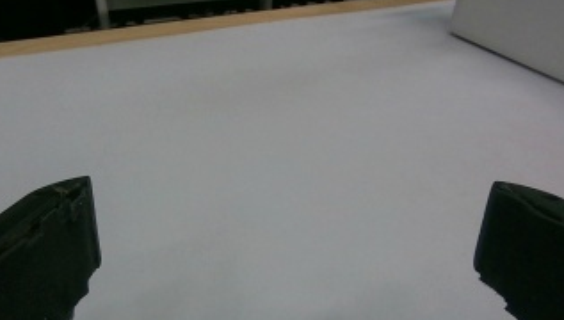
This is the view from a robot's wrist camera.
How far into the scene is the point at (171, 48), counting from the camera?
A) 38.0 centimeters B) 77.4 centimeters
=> A) 38.0 centimeters
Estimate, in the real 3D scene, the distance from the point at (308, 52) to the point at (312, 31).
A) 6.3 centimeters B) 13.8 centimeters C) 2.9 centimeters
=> A) 6.3 centimeters
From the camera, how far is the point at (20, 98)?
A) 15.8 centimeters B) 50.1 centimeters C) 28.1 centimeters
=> C) 28.1 centimeters
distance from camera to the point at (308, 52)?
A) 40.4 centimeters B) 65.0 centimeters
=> A) 40.4 centimeters
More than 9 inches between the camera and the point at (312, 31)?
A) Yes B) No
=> A) Yes
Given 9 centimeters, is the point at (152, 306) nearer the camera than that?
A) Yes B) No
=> B) No
